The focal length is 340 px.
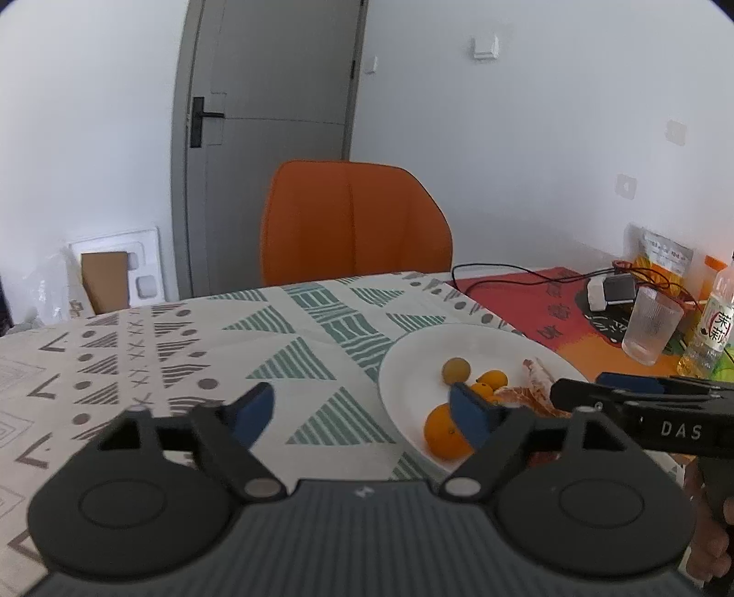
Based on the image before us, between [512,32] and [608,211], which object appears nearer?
[608,211]

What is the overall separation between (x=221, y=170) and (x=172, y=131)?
304 millimetres

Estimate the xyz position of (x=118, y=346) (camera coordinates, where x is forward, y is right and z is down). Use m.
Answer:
(0.292, -0.261, 0.041)

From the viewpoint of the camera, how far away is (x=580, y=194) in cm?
71.1

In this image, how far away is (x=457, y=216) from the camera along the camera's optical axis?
111.3 cm

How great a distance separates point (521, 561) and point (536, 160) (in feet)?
3.270

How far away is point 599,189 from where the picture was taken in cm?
66.1

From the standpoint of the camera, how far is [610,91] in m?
0.544

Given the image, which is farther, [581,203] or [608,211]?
[581,203]

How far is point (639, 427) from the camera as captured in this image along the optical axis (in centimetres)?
11.3

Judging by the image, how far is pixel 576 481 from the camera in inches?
2.10

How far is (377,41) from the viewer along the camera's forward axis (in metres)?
1.262

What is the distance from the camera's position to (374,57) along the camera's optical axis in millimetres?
1315

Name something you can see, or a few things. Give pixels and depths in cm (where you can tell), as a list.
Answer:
- grey door (275, 92): 131.0 cm
- plate (413, 363): 29.7 cm
- ribbed glass (652, 326)
- orange (441, 434): 21.5 cm
- bottle (711, 322)

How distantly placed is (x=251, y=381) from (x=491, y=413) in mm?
231

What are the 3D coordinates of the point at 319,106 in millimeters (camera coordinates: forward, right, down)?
(1450, -216, -973)

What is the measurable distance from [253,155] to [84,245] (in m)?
0.898

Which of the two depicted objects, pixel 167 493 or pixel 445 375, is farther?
pixel 445 375
